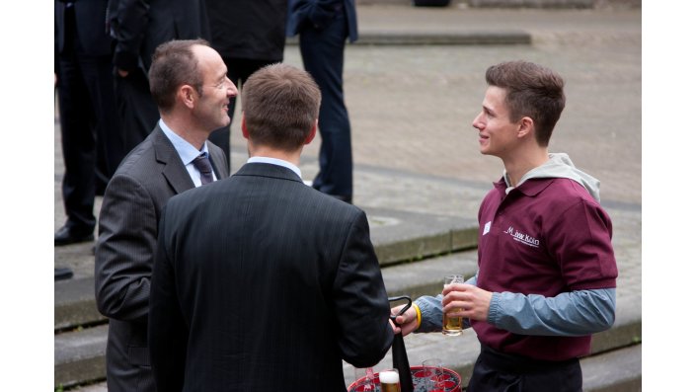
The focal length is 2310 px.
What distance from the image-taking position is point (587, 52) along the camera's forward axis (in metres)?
40.2

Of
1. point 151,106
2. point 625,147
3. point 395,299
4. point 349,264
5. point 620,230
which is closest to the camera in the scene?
point 349,264

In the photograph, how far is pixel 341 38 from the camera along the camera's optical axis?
15.8 meters

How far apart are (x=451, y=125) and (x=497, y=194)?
19.2 meters

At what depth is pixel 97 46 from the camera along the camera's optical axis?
13.9 m

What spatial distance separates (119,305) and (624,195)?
1343cm

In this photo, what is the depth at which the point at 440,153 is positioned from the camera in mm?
23422

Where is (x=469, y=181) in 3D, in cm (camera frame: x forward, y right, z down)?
(2014, 106, -13)

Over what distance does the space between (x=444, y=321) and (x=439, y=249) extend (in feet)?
25.1

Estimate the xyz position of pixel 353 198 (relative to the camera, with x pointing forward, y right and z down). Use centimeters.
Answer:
(1745, 4, 2)

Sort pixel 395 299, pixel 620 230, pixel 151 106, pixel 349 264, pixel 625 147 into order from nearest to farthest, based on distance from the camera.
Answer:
pixel 349 264
pixel 395 299
pixel 151 106
pixel 620 230
pixel 625 147

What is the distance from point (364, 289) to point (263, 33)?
8.39 m

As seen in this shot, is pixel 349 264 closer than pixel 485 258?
Yes

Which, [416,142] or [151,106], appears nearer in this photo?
[151,106]

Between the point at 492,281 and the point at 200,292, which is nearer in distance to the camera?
the point at 200,292

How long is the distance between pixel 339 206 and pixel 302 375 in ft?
1.53

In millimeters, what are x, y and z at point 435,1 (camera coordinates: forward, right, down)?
(50000, 1900, -4206)

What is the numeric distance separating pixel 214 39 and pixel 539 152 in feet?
23.5

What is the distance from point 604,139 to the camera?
25187 mm

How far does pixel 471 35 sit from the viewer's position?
1567 inches

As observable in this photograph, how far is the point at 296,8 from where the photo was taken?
15602mm

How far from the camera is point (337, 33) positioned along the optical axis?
15.7 m

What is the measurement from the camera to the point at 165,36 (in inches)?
488
